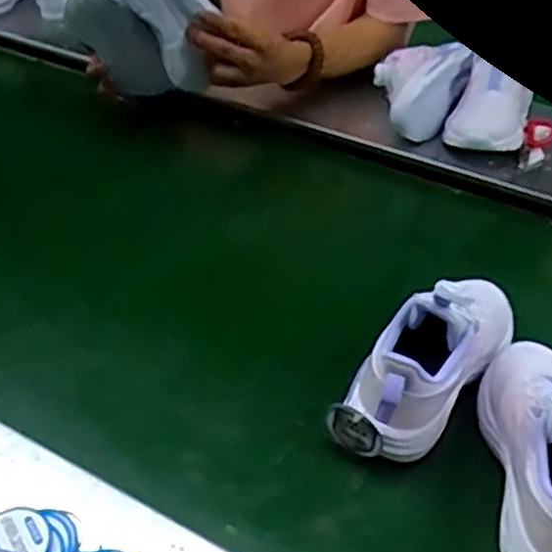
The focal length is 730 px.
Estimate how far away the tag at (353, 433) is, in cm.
56.3
